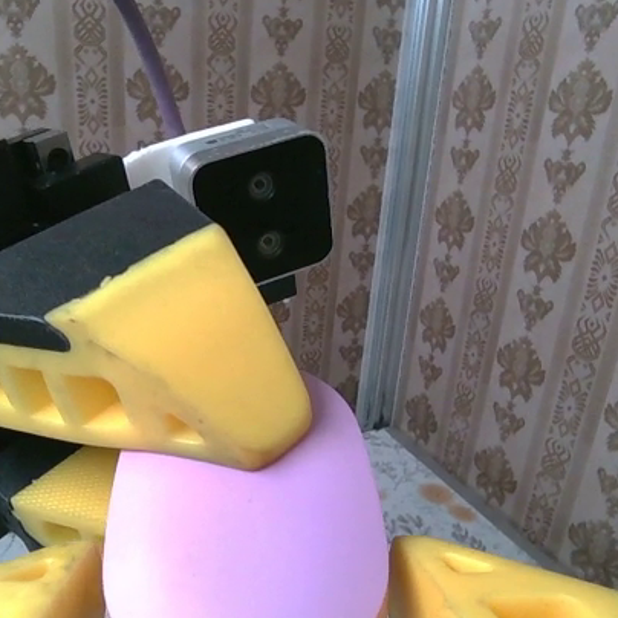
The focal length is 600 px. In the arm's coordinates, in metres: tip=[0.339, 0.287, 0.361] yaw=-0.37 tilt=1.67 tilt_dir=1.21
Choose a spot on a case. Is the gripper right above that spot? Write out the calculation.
Case: at (243, 585)
Spot straight below the gripper: (247, 566)
Error right in the picture ≈ -0.001 m
Error up in the picture ≈ -0.016 m
Picture right, in the arm's axes = (cos(yaw), sin(yaw)) = (cos(-0.37), sin(-0.37)) = (0.932, -0.362)
Picture up, in the arm's axes = (-sin(yaw), cos(yaw)) = (0.362, 0.932)
Move = error right × picture right + error up × picture up = -0.001 × (0.932, -0.362) + (-0.016) × (0.362, 0.932) = (-0.007, -0.015) m
New position = tip + move = (0.339, 0.287) + (-0.007, -0.015) = (0.332, 0.272) m
Distance to move = √((-0.007)² + (-0.015)²) = 0.017 m
Lined up (within 0.02 m)? 0.017 < 0.02, so yes
